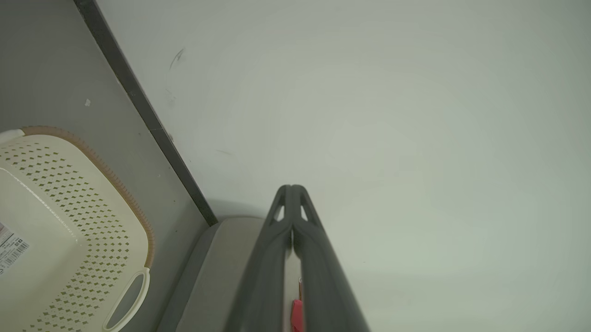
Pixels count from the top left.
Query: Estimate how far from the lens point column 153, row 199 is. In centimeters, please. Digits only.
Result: 50.6
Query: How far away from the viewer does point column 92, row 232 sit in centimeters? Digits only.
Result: 36.2
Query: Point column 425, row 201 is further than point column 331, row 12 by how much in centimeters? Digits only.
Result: 15.1
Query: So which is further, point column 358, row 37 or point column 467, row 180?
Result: point column 467, row 180
